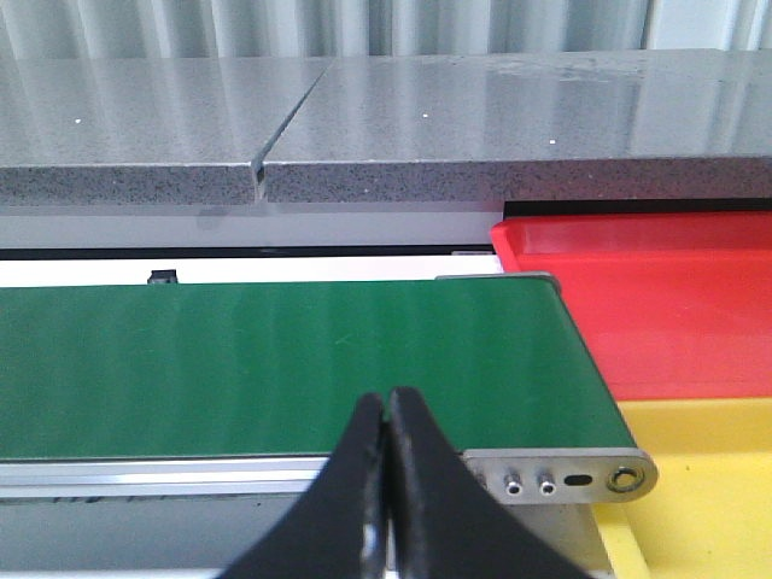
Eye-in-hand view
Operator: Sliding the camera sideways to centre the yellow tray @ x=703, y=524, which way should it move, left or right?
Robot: right
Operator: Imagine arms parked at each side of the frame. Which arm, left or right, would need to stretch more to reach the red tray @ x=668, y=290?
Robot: left
